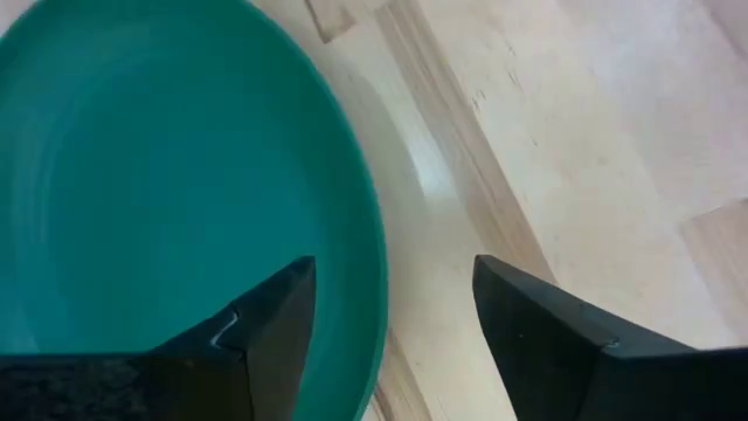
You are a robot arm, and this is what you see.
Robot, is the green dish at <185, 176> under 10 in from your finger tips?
Yes

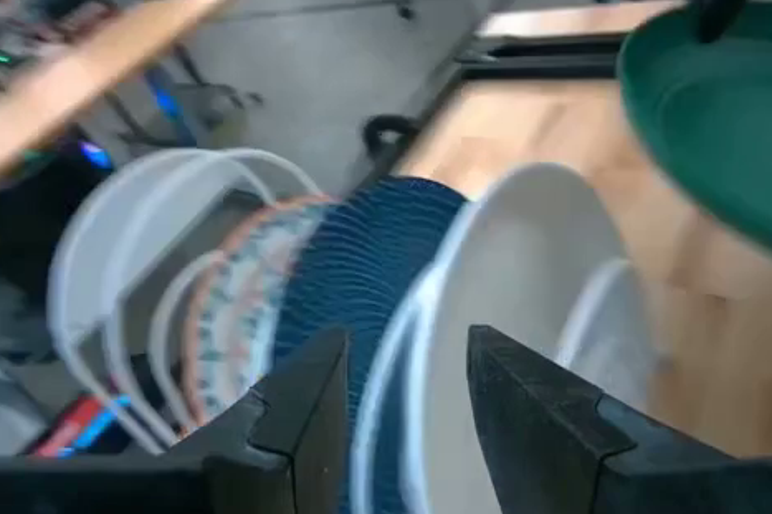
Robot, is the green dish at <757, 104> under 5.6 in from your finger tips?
No

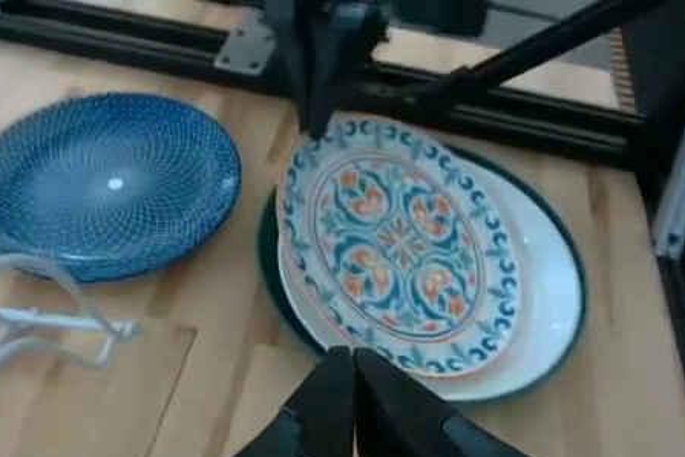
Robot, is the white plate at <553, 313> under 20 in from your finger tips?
Yes

